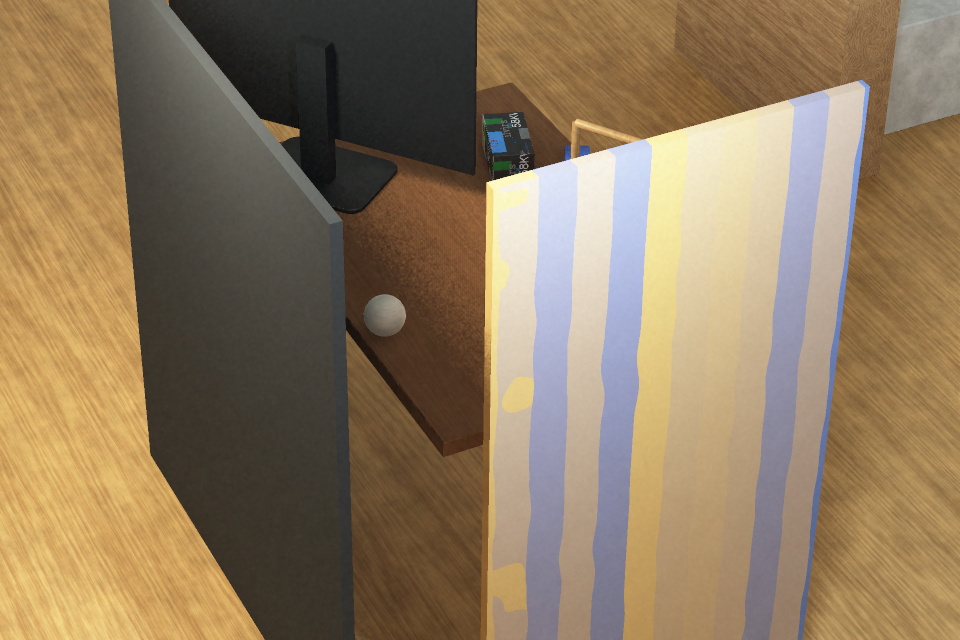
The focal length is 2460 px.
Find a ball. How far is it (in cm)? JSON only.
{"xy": [384, 315], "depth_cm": 386.2}
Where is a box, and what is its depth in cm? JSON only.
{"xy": [507, 144], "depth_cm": 424.4}
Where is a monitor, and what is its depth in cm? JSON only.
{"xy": [351, 81], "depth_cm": 412.1}
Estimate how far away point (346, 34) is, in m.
4.070
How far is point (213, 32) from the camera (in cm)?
419.3
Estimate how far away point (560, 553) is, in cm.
369.5
